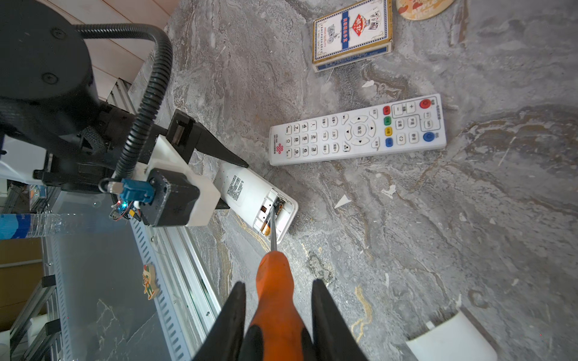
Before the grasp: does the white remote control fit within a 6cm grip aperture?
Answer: Yes
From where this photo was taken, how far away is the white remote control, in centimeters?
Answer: 19.9cm
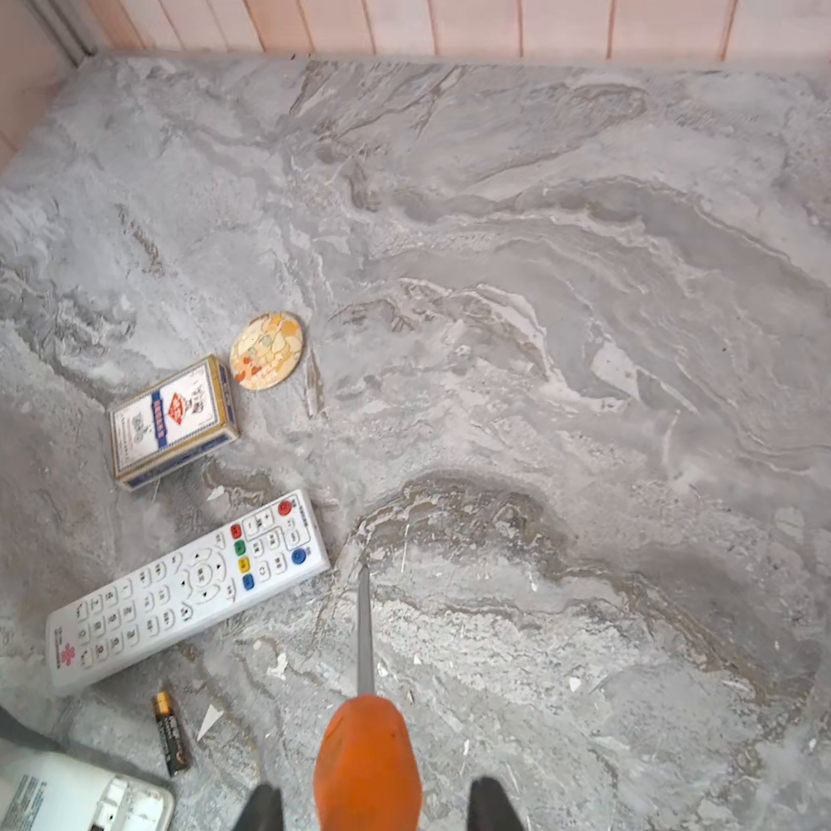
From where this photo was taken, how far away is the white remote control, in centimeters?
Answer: 32.5cm
